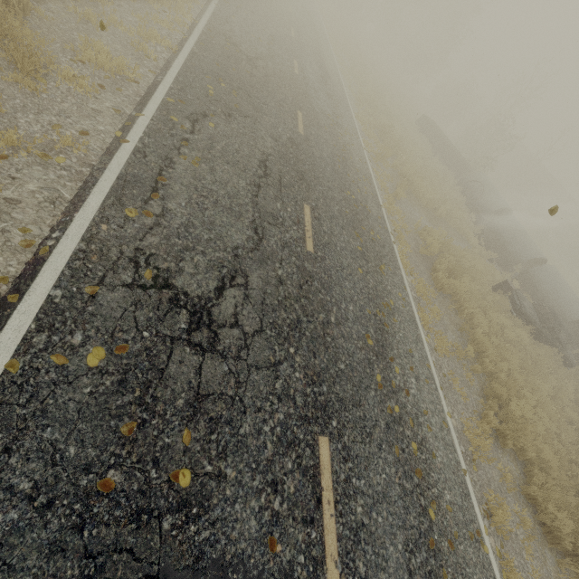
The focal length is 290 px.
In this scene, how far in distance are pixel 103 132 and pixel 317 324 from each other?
476 cm

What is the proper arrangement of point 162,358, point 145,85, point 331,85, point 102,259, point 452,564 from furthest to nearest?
1. point 331,85
2. point 145,85
3. point 452,564
4. point 102,259
5. point 162,358

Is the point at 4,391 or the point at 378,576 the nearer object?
the point at 4,391

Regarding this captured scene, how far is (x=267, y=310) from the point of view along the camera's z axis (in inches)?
179

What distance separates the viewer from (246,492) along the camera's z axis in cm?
310

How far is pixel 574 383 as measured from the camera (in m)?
12.8

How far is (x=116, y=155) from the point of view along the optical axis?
14.9 feet

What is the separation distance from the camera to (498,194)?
770 inches

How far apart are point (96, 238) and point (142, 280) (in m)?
0.77

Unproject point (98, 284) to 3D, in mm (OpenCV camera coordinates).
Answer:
(-2229, -58, 3373)

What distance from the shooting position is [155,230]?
4.17m

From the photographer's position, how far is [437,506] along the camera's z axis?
4617 mm

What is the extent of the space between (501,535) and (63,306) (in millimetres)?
8212

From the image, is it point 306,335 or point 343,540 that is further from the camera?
point 306,335

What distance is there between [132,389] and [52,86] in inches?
202

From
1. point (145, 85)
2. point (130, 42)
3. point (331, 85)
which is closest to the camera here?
point (145, 85)

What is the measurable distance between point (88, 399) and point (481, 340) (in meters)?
9.53

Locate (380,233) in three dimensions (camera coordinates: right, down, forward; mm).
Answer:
(2770, -1695, 8820)

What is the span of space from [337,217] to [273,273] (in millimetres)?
3345

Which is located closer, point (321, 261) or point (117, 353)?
point (117, 353)

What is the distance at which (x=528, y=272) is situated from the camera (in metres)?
16.9
